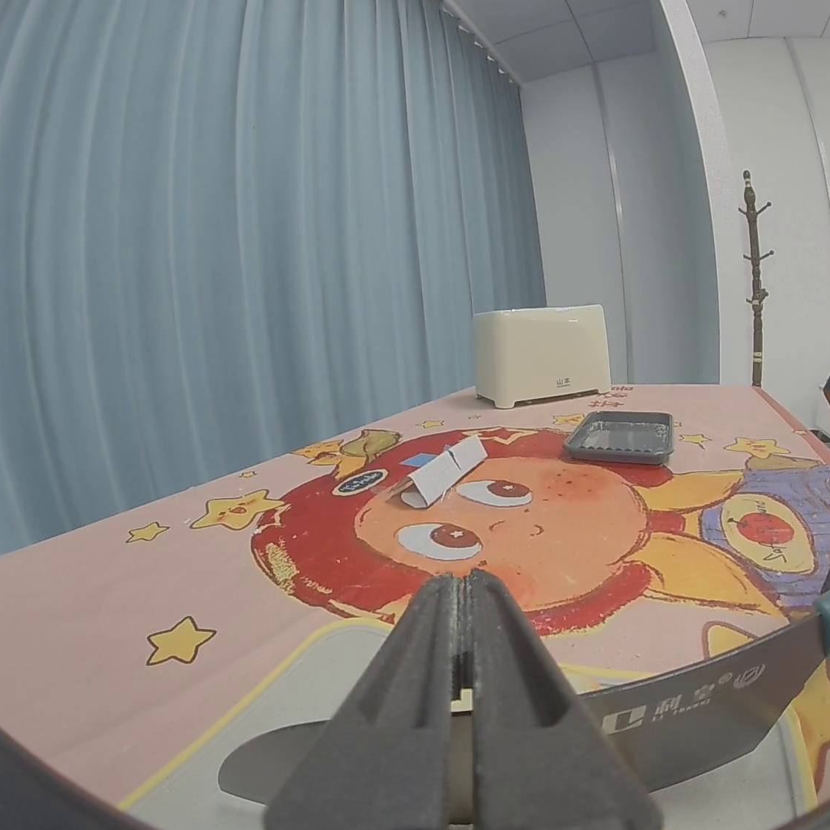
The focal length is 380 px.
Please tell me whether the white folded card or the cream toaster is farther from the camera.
The cream toaster is deeper.
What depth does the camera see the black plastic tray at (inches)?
Around 15.7 inches.
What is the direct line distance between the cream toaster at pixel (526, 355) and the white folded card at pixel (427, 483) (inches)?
Best guess: 14.4 inches.
